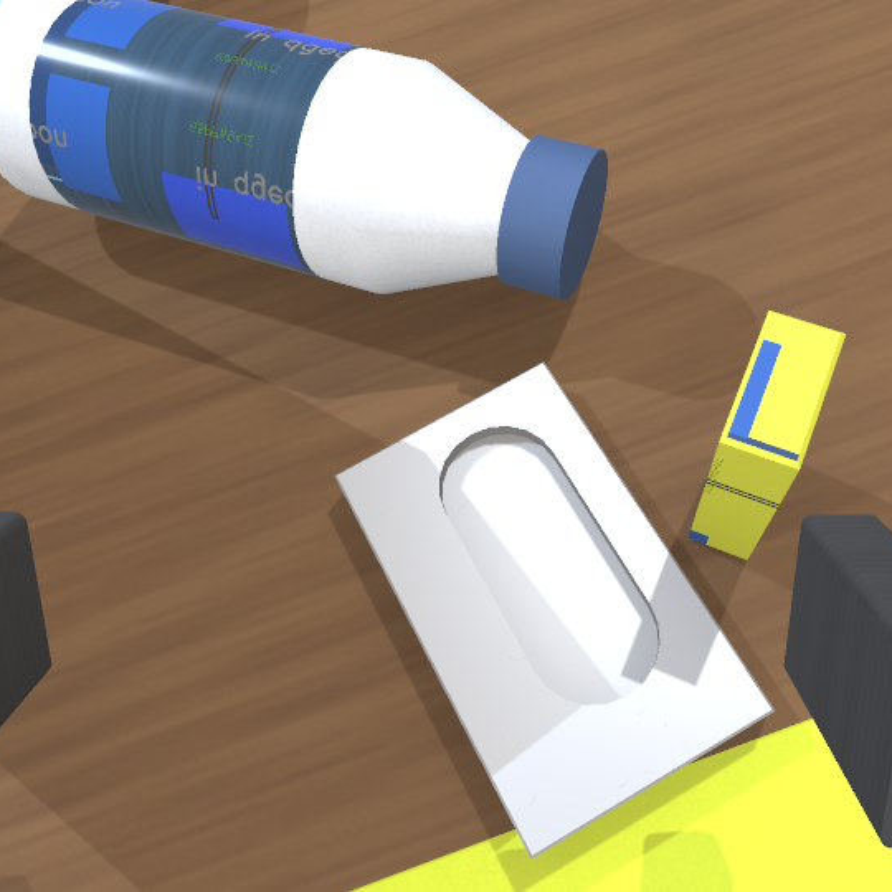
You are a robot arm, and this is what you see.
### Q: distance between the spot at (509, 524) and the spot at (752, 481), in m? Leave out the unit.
0.054

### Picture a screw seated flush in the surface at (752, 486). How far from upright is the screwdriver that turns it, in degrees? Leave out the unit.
90

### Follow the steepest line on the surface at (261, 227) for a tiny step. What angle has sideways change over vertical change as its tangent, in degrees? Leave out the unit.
16

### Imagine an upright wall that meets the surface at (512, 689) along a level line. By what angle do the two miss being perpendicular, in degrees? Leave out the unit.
0

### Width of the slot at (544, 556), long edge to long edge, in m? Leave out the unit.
0.024

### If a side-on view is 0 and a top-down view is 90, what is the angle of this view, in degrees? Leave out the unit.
66

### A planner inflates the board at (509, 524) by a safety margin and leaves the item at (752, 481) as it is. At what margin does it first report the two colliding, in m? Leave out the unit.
0.006

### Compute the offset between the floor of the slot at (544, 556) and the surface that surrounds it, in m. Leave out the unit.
0.004

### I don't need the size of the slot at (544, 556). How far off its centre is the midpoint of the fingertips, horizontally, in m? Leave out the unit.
0.023

